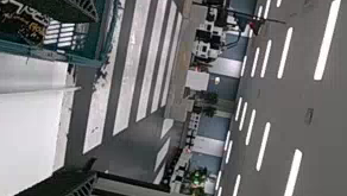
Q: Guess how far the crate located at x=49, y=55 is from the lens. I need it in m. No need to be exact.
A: Maybe 0.34 m.
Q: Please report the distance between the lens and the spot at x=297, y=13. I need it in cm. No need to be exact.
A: Looks like 588 cm.
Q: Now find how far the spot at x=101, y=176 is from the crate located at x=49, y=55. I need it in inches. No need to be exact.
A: It comes to 108 in.
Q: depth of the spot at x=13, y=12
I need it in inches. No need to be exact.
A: About 16 in.
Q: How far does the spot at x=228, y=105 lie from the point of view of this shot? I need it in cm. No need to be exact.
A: Around 1492 cm.
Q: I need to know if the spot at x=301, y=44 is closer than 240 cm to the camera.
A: No
